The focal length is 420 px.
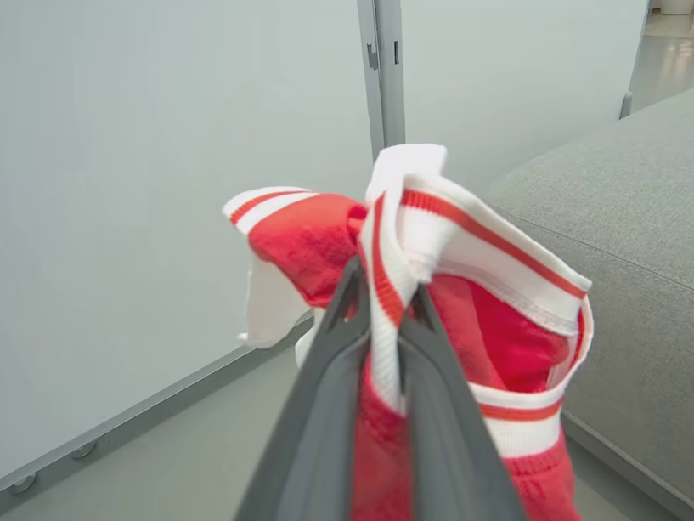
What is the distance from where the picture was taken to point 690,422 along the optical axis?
352 mm

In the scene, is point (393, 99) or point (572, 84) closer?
point (393, 99)

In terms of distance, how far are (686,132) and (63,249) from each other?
81.1cm

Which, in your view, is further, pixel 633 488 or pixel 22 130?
pixel 633 488

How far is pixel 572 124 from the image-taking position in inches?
41.30

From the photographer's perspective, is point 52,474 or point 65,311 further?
point 52,474

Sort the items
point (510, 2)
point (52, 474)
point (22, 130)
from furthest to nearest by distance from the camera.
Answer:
point (510, 2) > point (52, 474) > point (22, 130)

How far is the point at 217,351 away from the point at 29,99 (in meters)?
0.41

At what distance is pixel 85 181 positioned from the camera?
46.8 centimetres

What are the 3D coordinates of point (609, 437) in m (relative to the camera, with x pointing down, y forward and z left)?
(0.192, 0.436, -0.284)

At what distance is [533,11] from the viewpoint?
0.79 m

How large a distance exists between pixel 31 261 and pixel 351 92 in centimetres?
46.7

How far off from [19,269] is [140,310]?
145 mm

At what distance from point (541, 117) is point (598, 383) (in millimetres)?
733

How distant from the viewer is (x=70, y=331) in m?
0.52

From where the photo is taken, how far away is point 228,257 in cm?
61.5

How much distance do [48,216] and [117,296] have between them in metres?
0.13

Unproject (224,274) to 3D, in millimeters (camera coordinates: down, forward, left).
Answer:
(21, 622, 178)

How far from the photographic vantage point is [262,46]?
1.717ft

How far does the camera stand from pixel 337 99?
2.025 feet

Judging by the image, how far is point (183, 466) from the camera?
0.61 metres

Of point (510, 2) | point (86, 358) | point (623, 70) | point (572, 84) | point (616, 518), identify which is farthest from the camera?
point (623, 70)

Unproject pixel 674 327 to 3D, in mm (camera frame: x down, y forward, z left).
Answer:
(60, 348, -289)
